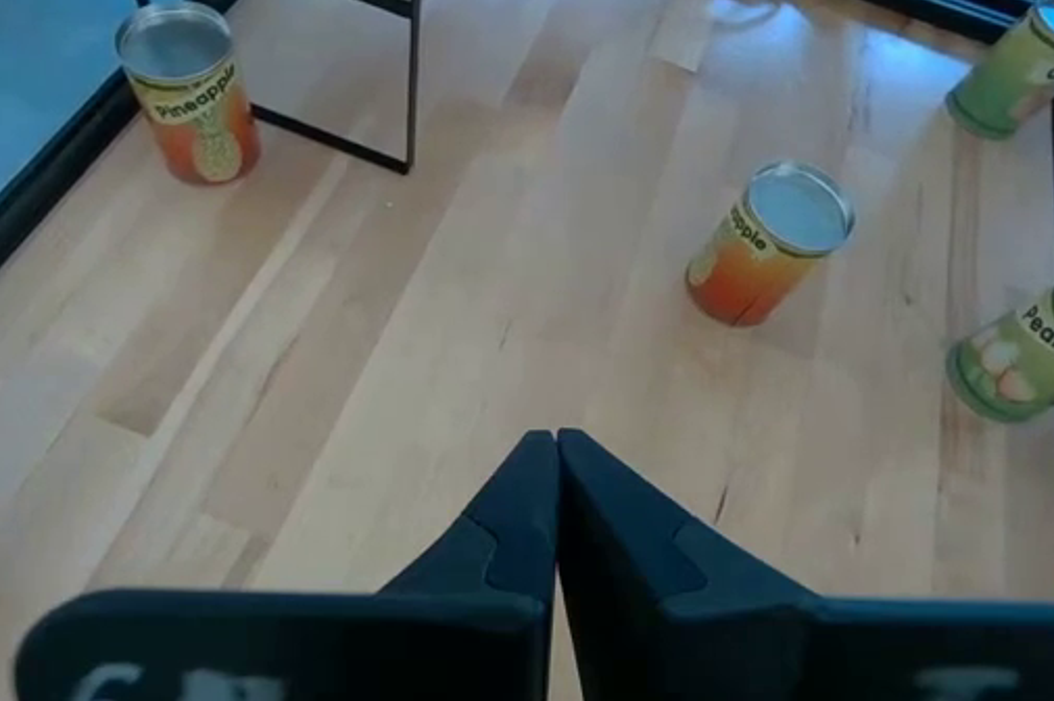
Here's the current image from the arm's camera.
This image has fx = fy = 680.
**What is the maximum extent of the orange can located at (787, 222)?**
I make the orange can located at (787, 222) about 11.4 cm.

